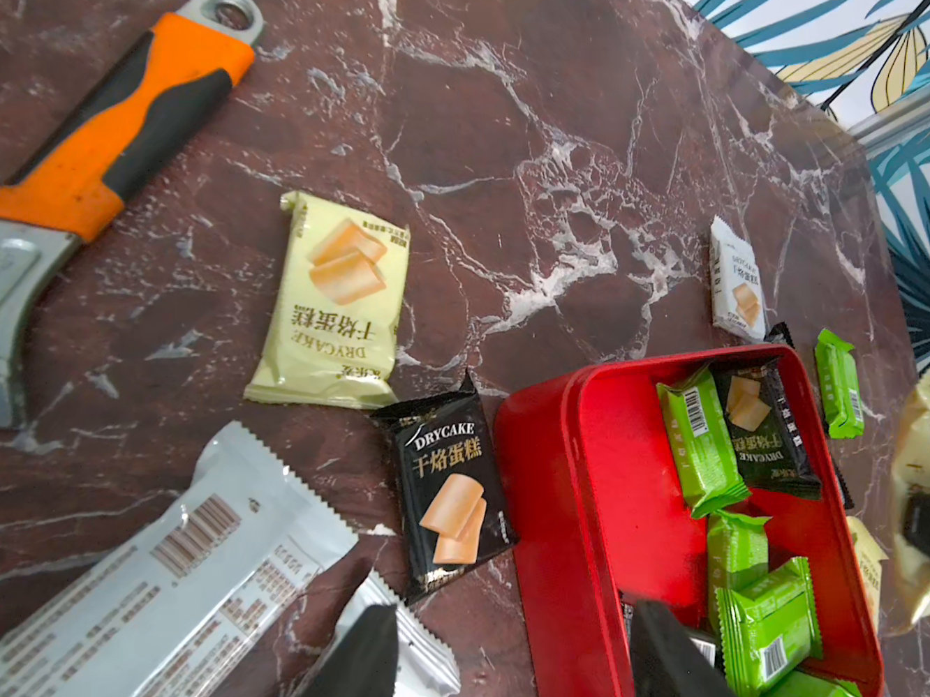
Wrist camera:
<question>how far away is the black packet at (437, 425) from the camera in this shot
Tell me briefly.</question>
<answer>Along the camera's viewing axis, the black packet at (437, 425) is 18.4 cm out.</answer>
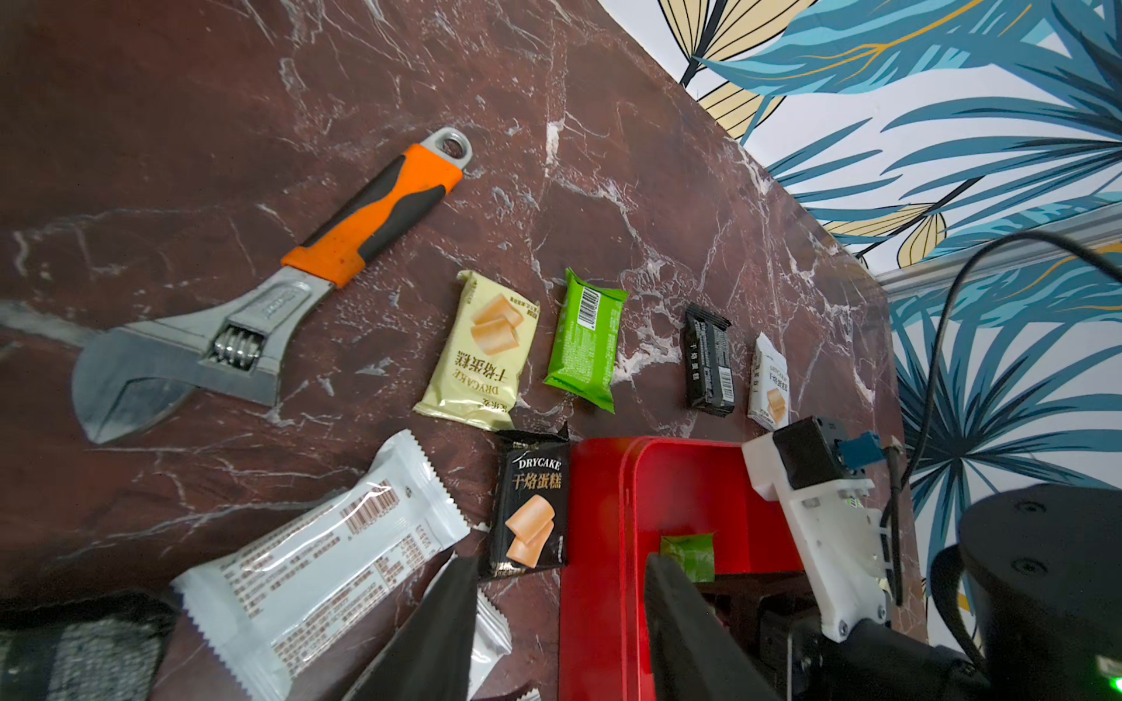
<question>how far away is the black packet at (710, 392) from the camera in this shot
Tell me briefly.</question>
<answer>Along the camera's viewing axis, the black packet at (710, 392) is 31.1 cm out.</answer>
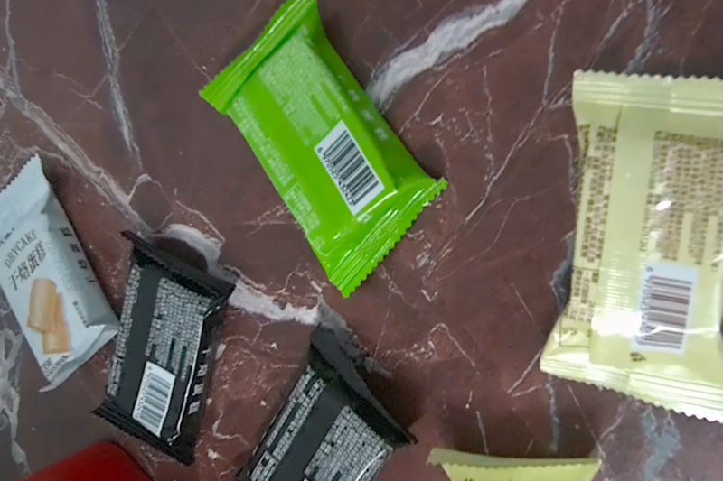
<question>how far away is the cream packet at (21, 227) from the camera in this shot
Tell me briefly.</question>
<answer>Along the camera's viewing axis, the cream packet at (21, 227) is 27.1 cm out.</answer>
